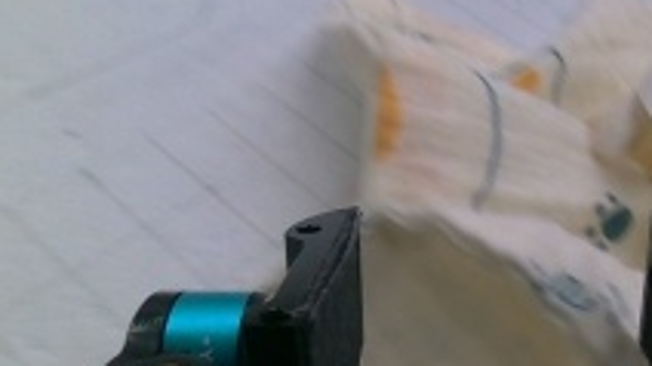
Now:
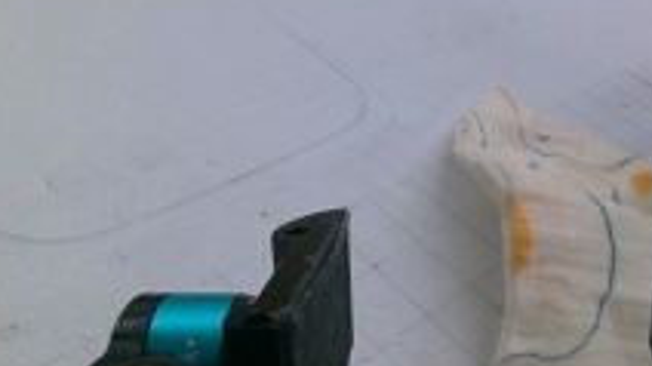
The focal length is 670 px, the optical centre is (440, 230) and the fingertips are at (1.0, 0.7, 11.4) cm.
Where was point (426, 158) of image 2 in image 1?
[281, 62]
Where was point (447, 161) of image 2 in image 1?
[307, 65]
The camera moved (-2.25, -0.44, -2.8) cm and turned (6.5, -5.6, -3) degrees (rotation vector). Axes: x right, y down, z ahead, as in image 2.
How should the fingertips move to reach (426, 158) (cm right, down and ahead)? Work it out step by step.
In image 1: (281, 62)
Lens distortion: small
With the camera's turn undone = (281, 62) rotated by (-6.5, 5.6, 3) degrees = (358, 137)
Disparity in x = 358 - 426 = -68 px
Pixels from centre = 358 - 440 = -82 px
Depth = (focal length · move right - pixels from centre · move ahead) / disparity = (670 · (-2.25) - (-82) · (-2.8)) / (-68) = (-1507.5 - 229.6) / (-68) = -1737.1 / (-68) = 25.5 cm
Right of the camera = (x - centre x) · depth / focal length = (426 - 440) · 25.5 / 670 = -0.5 cm
Down from the camera = (y - centre y) · depth / focal length = (158 - 230) · 25.5 / 670 = -2.7 cm
Offset = (right, down, depth) - fingertips = (-0.5, -2.7, 25.5) - (1.0, 0.7, 11.4) = (-1.5, -3.4, 14.1) cm
Would the fingertips close on that exact spot? no
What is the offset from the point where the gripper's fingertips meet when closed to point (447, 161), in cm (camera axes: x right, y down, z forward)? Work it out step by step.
In image 1: (307, 65)
Lens distortion: small
With the camera's turn undone = (307, 65) rotated by (-6.5, 5.6, 3) degrees = (383, 141)
Disparity in x = 383 - 447 = -64 px
Pixels from centre = 383 - 440 = -57 px
Depth = (focal length · move right - pixels from centre · move ahead) / disparity = (670 · (-2.25) - (-57) · (-2.8)) / (-64) = (-1507.5 - 159.6) / (-64) = -1667.1 / (-64) = 26.0 cm
Right of the camera = (x - centre x) · depth / focal length = (447 - 440) · 26.0 / 670 = 0.3 cm
Down from the camera = (y - centre y) · depth / focal length = (161 - 230) · 26.0 / 670 = -2.7 cm
Offset = (right, down, depth) - fingertips = (0.3, -2.7, 26.0) - (1.0, 0.7, 11.4) = (-0.7, -3.4, 14.6) cm
Would the fingertips close on that exact spot? no
